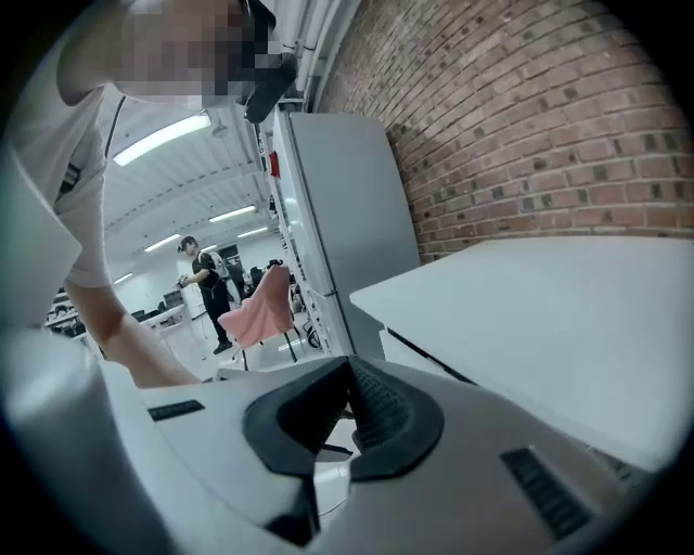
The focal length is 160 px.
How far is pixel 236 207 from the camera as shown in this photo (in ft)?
11.898

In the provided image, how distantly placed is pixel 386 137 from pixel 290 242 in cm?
87.8

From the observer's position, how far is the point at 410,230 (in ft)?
2.587

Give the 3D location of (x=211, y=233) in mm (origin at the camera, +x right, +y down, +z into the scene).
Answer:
(-3743, -1162, 3607)

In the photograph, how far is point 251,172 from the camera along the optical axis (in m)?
2.459

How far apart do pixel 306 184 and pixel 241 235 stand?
172.39 inches

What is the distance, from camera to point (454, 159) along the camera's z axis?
515 millimetres

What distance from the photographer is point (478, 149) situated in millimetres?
410

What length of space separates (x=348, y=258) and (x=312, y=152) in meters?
0.479

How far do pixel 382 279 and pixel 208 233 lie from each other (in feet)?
16.500

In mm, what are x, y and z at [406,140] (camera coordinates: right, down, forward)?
(293, -707, 682)

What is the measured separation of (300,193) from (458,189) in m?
0.639

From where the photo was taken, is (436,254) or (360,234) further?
(436,254)

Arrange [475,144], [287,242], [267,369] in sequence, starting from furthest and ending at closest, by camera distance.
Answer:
1. [267,369]
2. [287,242]
3. [475,144]

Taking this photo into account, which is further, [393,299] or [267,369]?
[267,369]

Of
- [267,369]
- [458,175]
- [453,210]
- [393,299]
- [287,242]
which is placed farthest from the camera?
[267,369]

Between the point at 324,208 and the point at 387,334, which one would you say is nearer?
the point at 387,334

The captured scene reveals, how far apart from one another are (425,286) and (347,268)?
396 mm

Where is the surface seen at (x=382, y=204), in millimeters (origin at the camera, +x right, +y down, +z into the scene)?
(151, -335, 717)

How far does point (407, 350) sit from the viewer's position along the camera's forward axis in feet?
0.890

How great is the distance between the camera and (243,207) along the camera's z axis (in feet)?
11.658

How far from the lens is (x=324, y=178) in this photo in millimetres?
609

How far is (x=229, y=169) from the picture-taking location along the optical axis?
229.3 centimetres
